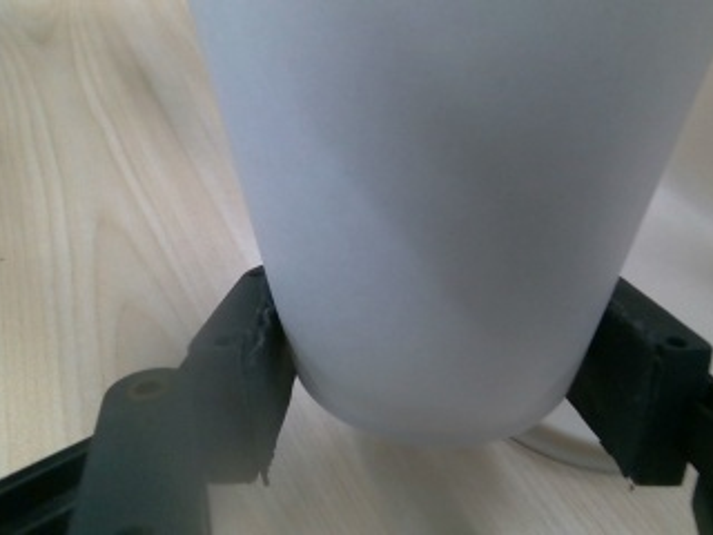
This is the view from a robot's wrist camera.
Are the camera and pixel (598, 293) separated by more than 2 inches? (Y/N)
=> Y
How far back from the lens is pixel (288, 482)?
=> 4.7 inches
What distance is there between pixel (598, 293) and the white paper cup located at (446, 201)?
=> 1.1 inches
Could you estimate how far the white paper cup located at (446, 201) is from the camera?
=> 1.8 inches
